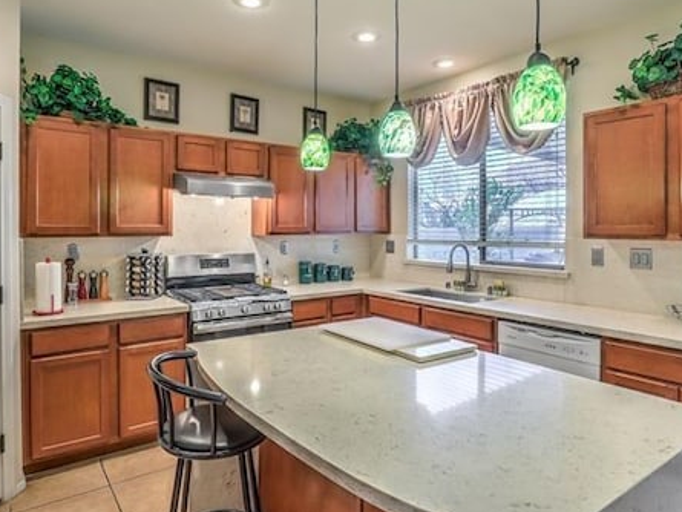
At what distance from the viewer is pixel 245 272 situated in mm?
4199

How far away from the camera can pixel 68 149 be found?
294cm

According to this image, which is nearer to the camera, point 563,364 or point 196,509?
point 196,509

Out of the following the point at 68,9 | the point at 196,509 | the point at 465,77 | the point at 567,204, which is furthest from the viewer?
the point at 465,77

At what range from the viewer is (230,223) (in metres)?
4.11

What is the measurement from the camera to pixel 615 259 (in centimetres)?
322

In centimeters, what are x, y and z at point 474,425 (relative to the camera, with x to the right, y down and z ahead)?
(37, 47, 136)

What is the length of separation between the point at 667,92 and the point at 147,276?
357 cm

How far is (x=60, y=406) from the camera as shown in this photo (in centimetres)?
278

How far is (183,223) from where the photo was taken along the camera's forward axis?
3.84 metres

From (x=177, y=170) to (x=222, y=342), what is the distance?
177cm

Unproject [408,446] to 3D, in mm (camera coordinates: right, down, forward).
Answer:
(169, 482, 1221)

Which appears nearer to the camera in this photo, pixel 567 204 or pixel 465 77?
pixel 567 204

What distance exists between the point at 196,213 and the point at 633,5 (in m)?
3.39

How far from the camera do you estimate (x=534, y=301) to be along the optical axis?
3597mm

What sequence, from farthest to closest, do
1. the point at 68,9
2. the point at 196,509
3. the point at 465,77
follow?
the point at 465,77 → the point at 68,9 → the point at 196,509

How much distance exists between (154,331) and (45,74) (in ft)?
6.49

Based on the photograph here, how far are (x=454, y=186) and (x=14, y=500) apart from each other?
3871 mm

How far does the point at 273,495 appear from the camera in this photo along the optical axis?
2073 millimetres

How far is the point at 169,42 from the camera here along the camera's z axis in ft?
10.8

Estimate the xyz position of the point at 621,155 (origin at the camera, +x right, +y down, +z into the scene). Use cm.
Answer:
(167, -61, 285)

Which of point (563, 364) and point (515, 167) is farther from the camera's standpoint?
point (515, 167)

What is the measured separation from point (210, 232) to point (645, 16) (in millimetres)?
3481
